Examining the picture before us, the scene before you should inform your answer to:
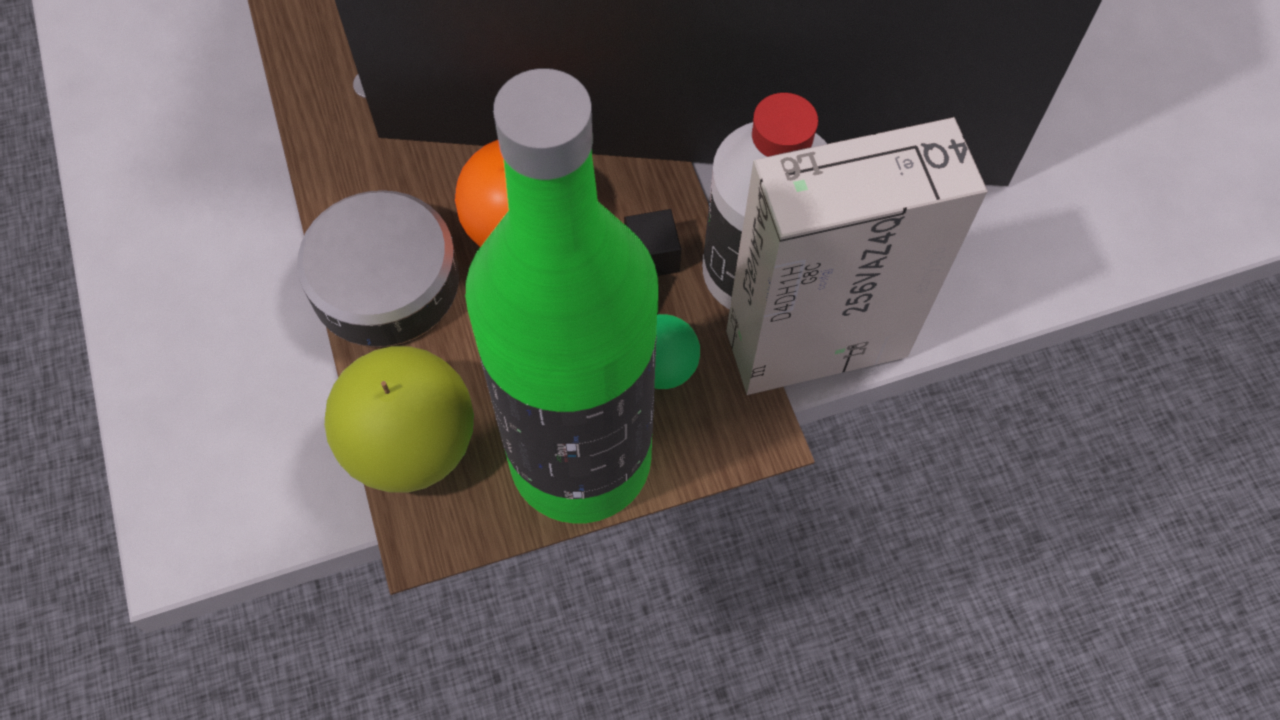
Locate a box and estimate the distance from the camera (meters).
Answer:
[848,251], 0.536 meters

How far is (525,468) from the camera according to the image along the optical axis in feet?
1.885

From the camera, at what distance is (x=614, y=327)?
0.453 meters

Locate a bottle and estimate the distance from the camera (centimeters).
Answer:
(564, 313), 43.9 centimeters

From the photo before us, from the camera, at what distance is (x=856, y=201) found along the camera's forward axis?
51.5cm

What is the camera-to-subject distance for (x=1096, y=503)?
1.571 metres

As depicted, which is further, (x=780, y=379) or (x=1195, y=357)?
(x=1195, y=357)

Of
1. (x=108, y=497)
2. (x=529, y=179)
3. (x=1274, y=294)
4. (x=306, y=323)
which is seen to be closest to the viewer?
(x=529, y=179)

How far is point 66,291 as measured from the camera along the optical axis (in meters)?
1.697

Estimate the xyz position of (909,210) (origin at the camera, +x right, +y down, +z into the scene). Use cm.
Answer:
(11.6, -6.4, 51.6)

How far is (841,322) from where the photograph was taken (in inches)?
23.74

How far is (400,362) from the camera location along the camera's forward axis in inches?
23.37

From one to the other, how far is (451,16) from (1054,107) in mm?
376

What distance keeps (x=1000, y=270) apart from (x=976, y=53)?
0.451 ft

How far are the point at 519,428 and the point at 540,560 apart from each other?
103.7 centimetres

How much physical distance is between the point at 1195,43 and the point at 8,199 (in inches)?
63.78

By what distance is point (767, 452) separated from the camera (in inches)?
25.38

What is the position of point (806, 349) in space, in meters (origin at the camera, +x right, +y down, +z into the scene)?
(0.086, -0.005, 0.623)

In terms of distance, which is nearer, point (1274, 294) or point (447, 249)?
point (447, 249)
